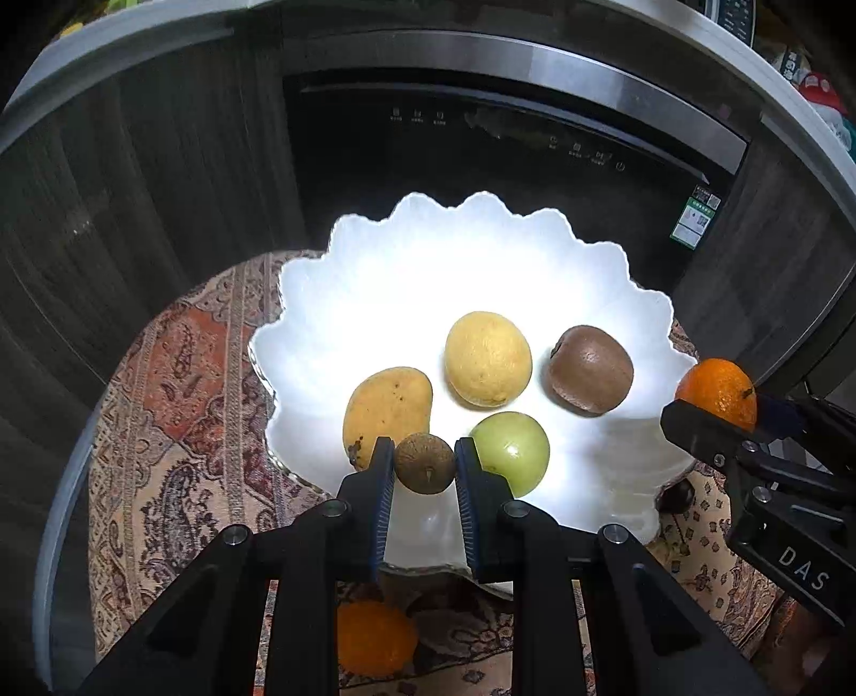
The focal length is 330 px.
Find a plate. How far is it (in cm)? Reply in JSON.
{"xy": [379, 303], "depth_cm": 24.0}
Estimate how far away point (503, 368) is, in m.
0.179
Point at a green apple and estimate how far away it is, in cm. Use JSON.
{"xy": [512, 445], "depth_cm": 15.6}
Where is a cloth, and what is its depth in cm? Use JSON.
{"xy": [180, 467], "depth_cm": 18.0}
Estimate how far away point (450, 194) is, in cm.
39.1
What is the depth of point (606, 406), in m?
0.192
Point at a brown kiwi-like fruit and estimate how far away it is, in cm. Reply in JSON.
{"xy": [423, 460], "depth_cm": 10.7}
